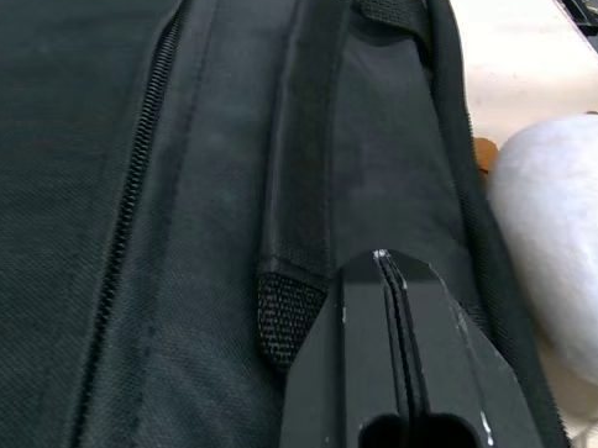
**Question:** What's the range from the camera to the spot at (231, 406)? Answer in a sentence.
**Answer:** The picture puts the spot at (231, 406) at a depth of 8.2 centimeters.

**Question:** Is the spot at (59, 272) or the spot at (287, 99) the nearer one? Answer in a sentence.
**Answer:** Between the spot at (59, 272) and the spot at (287, 99), the lens is nearest to the spot at (59, 272).

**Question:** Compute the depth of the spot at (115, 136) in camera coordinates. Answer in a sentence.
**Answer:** Looking through the camera, the spot at (115, 136) is about 11.9 centimeters away.

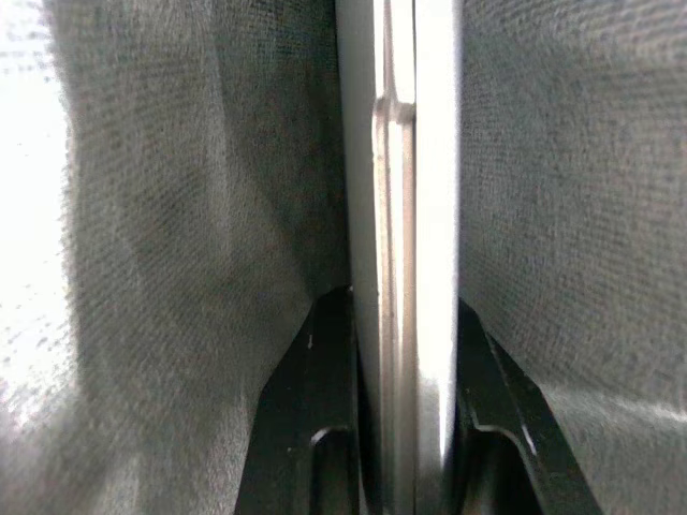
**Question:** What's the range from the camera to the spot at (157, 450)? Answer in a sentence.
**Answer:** The picture puts the spot at (157, 450) at a depth of 7.2 centimeters.

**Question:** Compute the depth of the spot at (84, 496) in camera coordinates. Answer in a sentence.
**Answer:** Looking through the camera, the spot at (84, 496) is about 6.2 centimeters away.

